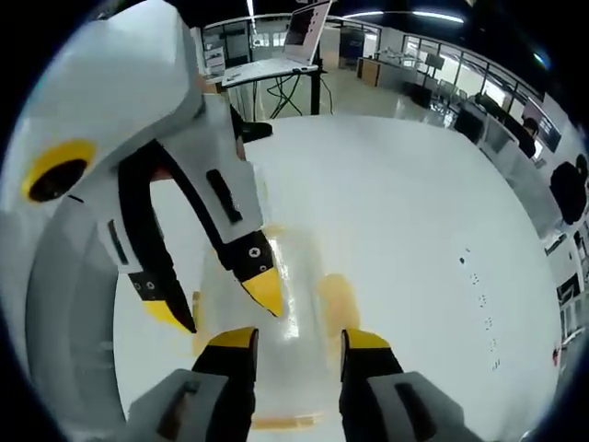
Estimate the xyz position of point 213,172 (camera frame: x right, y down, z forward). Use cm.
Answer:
(-3.2, -2.5, 6.9)

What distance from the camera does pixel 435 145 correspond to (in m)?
0.435

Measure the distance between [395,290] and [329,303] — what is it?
3.54 inches

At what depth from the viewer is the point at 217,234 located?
0.081 metres

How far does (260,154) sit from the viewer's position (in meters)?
0.375

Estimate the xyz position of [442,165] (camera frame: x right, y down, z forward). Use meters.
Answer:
(0.383, -0.185, 0.376)

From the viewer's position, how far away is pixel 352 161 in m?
0.357

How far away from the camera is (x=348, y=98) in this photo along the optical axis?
263.3 cm

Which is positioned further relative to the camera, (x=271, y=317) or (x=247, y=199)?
(x=271, y=317)

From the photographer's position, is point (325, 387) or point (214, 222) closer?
point (214, 222)

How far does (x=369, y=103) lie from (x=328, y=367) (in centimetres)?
358.9

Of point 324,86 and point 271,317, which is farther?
point 324,86

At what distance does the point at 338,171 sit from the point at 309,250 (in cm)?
17.4

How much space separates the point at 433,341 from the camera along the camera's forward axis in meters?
0.178

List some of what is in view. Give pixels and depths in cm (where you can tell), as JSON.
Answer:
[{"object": "container", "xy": [295, 277], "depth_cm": 23.5}, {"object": "laptop", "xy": [305, 33]}]

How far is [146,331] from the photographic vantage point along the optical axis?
188mm

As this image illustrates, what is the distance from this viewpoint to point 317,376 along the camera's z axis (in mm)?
171

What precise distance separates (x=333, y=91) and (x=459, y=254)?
12.236ft
